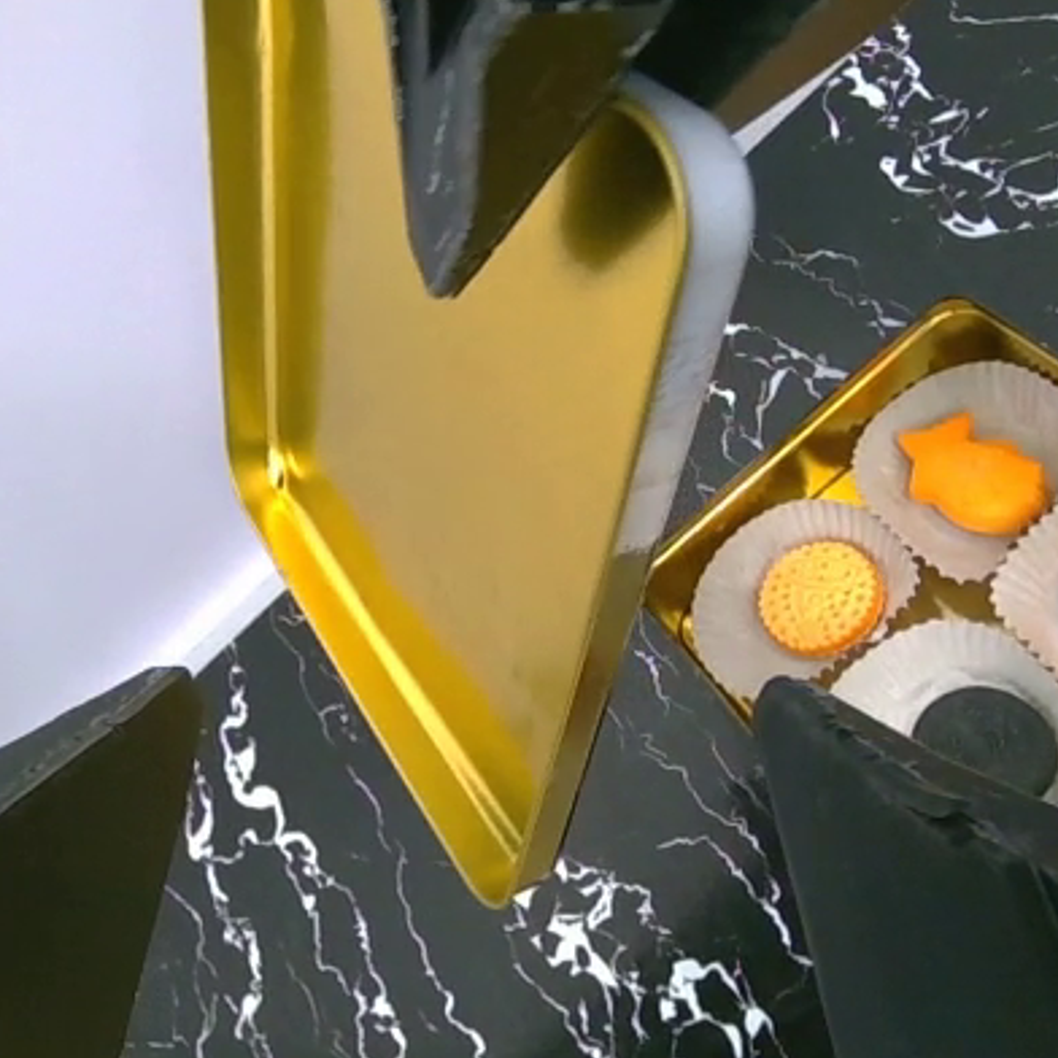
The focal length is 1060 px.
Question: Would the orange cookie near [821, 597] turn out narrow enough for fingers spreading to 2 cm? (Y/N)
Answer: N

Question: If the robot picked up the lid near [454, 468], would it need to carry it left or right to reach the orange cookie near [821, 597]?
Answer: right

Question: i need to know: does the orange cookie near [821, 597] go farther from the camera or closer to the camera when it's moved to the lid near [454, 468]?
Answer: closer

